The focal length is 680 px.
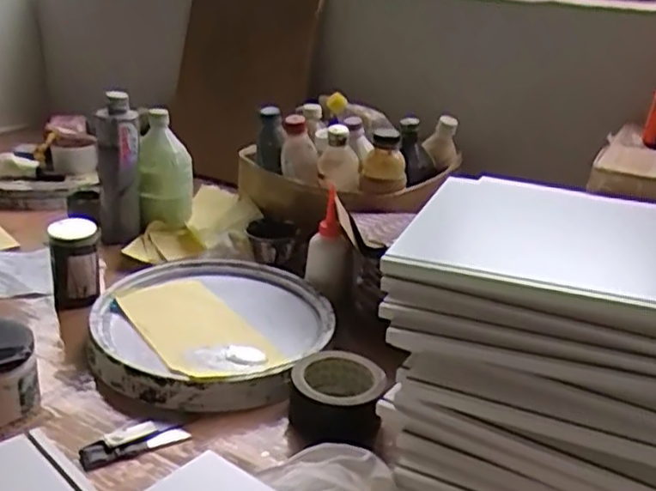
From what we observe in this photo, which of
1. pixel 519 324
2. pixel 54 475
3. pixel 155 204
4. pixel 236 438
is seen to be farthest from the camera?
pixel 155 204

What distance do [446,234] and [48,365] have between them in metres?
0.476

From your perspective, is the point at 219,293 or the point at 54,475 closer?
the point at 54,475

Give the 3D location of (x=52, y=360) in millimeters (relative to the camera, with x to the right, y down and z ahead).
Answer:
(-304, 127, 748)

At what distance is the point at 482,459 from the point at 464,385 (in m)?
0.065

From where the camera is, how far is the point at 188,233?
100.4 centimetres

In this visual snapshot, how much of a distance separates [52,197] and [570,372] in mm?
763

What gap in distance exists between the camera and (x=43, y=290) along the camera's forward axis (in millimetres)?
839

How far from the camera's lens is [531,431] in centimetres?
59.1

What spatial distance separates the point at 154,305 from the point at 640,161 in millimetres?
606

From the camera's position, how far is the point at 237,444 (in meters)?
0.657

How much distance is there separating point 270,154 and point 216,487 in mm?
533

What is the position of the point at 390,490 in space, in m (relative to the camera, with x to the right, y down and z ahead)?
(0.052, 0.204, 0.563)

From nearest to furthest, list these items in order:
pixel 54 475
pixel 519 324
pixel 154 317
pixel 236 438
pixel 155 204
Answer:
pixel 54 475, pixel 519 324, pixel 236 438, pixel 154 317, pixel 155 204

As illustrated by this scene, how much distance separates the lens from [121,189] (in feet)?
2.994

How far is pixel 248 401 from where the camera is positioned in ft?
2.307

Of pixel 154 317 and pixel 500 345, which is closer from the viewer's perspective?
pixel 500 345

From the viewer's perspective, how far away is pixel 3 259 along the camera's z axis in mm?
878

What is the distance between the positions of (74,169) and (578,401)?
79.8cm

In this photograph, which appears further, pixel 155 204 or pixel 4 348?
pixel 155 204

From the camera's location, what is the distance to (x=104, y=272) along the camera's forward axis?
3.038ft

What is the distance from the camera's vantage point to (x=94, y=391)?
706 mm

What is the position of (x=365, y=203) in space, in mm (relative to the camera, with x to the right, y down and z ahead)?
(51, -58, 925)
